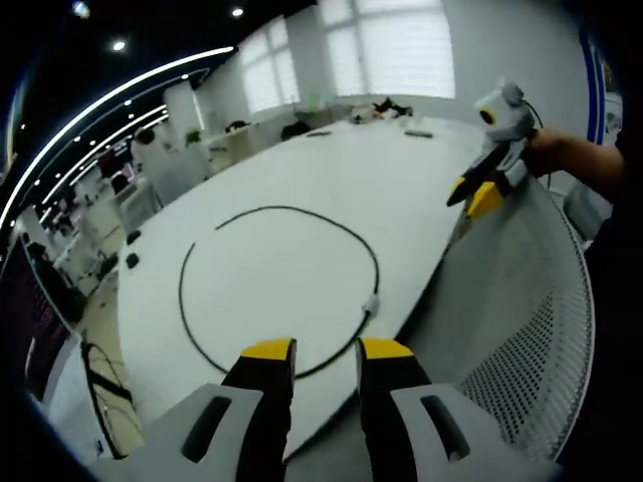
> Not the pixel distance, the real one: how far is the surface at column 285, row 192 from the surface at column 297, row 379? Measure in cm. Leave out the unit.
56.6
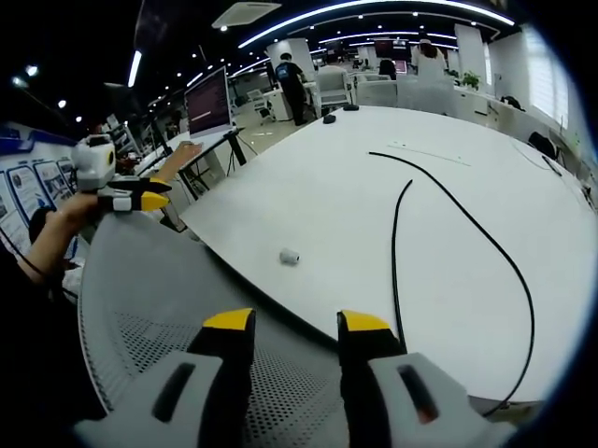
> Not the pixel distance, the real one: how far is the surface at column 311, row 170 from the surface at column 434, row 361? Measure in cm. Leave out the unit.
51.8
